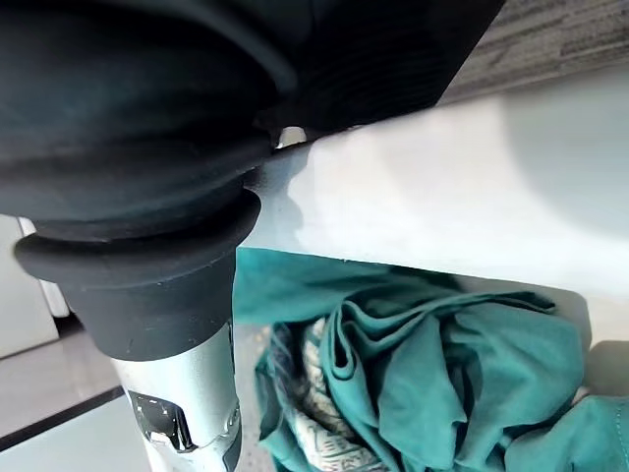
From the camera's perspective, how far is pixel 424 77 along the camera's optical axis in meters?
0.086

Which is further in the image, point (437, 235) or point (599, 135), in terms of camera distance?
point (437, 235)

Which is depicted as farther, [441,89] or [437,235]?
[441,89]

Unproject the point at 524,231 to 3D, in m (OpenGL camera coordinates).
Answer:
(0.034, 0.003, -0.047)

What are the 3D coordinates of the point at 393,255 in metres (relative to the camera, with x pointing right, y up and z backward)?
(0.019, -0.001, -0.065)

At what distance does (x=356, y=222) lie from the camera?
67mm

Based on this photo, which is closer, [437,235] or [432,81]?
[437,235]

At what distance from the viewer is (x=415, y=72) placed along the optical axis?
86mm

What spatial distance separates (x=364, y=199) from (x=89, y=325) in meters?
0.063

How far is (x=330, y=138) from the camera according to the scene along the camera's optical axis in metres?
0.065

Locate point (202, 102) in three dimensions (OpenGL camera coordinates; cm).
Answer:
(-1.5, 2.2, -4.4)

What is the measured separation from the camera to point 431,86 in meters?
0.089

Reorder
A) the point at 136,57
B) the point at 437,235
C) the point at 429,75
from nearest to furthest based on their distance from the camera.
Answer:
1. the point at 136,57
2. the point at 437,235
3. the point at 429,75

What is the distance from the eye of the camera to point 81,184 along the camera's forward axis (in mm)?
40

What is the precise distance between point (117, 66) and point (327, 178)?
0.042 m

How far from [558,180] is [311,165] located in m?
0.045

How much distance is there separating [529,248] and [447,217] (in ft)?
0.042

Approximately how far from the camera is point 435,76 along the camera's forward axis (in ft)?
0.284

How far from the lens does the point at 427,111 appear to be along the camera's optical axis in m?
0.051

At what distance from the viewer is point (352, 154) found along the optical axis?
2.34 inches

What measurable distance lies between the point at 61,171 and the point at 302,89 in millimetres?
60

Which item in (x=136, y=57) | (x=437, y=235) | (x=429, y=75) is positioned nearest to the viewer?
(x=136, y=57)
